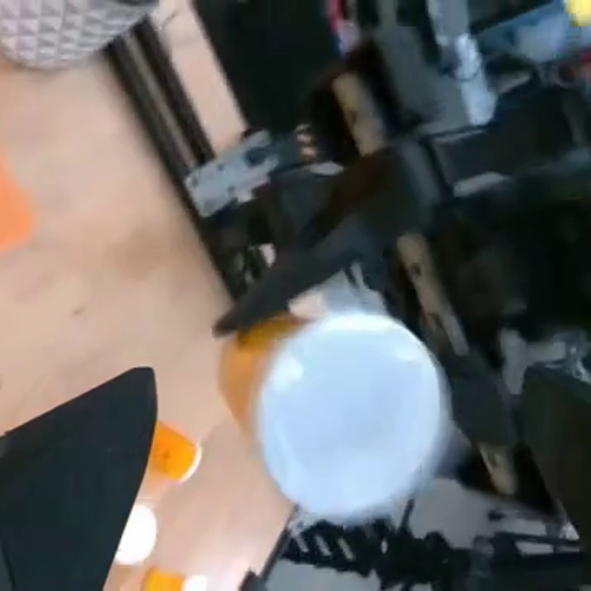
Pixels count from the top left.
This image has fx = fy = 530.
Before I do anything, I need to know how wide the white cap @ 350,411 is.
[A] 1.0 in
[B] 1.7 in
B
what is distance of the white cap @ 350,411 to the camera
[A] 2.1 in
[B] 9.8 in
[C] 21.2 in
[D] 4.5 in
D
